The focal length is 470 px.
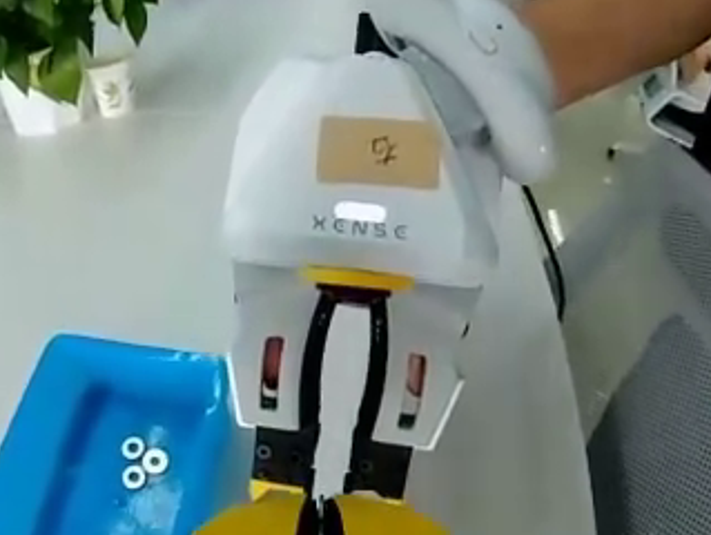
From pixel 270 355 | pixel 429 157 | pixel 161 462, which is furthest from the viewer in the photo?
pixel 161 462

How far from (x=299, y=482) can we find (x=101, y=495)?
6.21 inches

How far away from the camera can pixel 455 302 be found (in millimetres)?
155

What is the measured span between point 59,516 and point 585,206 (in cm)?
200.0

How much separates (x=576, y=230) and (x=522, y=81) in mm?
332

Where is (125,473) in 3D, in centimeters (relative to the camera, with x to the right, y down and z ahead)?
(-13.5, 12.3, 23.7)

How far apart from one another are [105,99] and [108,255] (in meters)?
0.296

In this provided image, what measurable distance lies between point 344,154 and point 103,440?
0.257m

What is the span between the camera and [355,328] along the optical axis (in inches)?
13.38

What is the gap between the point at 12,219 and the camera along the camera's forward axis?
1.316 ft

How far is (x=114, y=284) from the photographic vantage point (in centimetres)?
35.1

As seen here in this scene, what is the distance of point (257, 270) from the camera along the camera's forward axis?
15.6cm

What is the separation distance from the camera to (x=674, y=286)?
0.295 m

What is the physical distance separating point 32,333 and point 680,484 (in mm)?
480

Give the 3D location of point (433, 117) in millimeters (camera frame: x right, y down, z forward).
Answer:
(17, -33, 98)

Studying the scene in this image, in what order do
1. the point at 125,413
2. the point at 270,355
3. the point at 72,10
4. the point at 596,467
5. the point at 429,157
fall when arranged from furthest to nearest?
the point at 72,10 → the point at 596,467 → the point at 125,413 → the point at 270,355 → the point at 429,157

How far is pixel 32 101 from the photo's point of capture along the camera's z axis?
0.493 meters

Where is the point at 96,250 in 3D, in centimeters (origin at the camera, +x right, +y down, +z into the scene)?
(-23.1, -1.7, 37.7)

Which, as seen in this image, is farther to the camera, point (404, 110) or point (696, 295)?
point (696, 295)

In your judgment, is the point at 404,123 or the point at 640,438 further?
the point at 640,438

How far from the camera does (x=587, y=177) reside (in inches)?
77.79

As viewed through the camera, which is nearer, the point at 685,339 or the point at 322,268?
the point at 322,268

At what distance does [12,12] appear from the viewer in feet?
1.259
